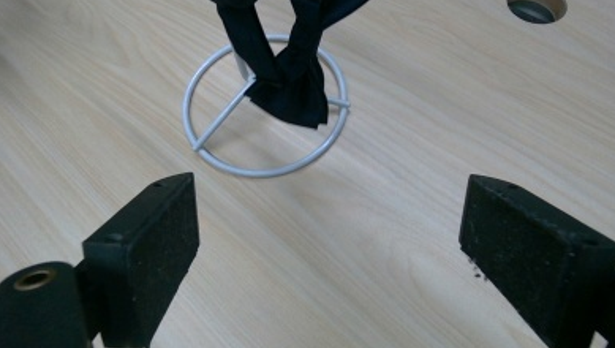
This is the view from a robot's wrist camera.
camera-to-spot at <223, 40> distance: 30.8 centimeters.
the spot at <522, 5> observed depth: 31.4 centimeters.
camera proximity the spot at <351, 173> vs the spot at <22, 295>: The spot at <22, 295>.
